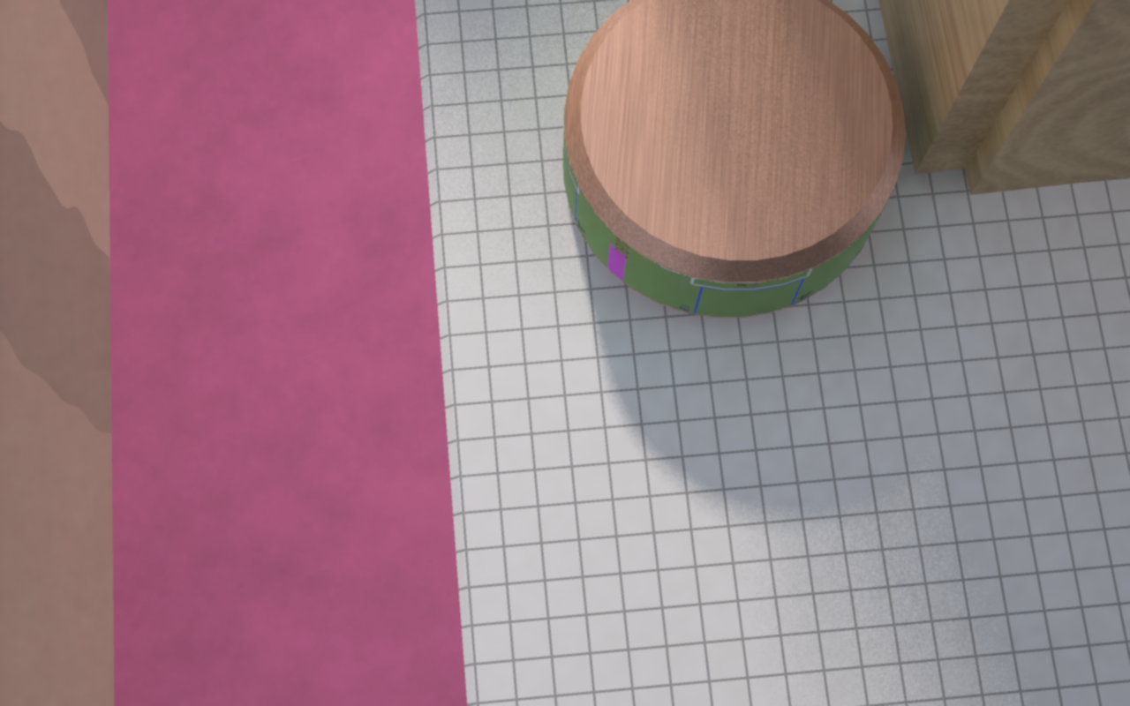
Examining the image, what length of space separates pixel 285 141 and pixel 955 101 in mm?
1074

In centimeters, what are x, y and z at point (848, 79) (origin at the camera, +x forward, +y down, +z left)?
(39.9, -6.8, -7.0)

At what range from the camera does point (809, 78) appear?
15.69 inches

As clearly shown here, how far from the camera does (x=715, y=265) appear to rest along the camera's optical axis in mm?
385

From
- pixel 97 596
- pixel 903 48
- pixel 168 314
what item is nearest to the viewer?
pixel 903 48

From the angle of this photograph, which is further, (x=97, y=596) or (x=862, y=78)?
(x=97, y=596)

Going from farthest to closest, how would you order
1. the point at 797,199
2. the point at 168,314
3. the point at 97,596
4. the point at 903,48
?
the point at 168,314 > the point at 97,596 > the point at 903,48 > the point at 797,199

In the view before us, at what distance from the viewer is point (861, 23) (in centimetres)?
44.3

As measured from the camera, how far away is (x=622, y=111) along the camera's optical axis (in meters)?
0.395

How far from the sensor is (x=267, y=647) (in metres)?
1.266

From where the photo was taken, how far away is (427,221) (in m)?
1.376

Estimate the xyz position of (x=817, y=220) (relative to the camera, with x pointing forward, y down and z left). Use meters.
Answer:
(0.387, -0.032, -0.061)

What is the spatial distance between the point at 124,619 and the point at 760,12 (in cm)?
99.9

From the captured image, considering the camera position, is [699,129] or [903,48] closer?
[699,129]

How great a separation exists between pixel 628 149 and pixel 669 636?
0.119 meters

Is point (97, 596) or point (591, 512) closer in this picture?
point (591, 512)

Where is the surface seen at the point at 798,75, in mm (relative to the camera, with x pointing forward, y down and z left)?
(399, -69, -58)

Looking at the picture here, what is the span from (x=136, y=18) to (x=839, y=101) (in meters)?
1.153

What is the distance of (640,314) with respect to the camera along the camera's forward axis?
1.366 feet

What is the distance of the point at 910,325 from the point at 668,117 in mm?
85

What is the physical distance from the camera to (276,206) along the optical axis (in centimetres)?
137.9

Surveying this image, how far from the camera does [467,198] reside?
1.397ft

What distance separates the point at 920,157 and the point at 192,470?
0.985 metres
